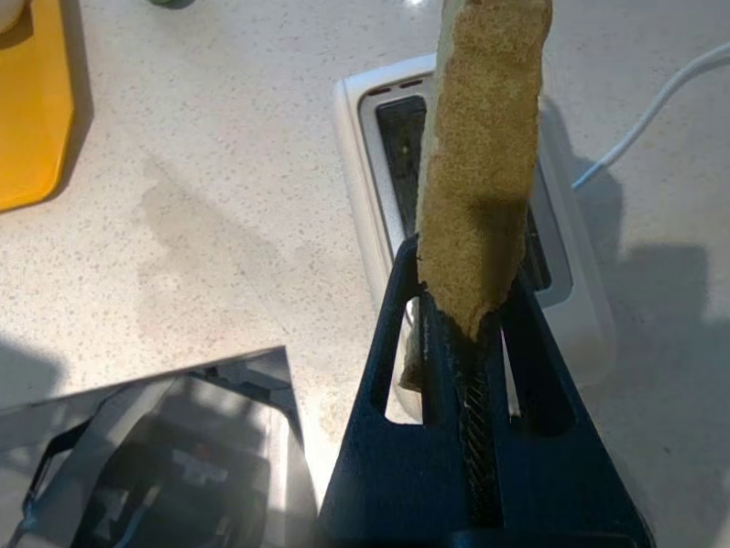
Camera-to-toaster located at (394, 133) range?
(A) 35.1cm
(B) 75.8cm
A
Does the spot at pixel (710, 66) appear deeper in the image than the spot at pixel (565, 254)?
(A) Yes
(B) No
A
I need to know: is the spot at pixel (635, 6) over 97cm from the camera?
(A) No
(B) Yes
A
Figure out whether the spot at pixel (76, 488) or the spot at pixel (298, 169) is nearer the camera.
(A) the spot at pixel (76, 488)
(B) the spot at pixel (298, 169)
B
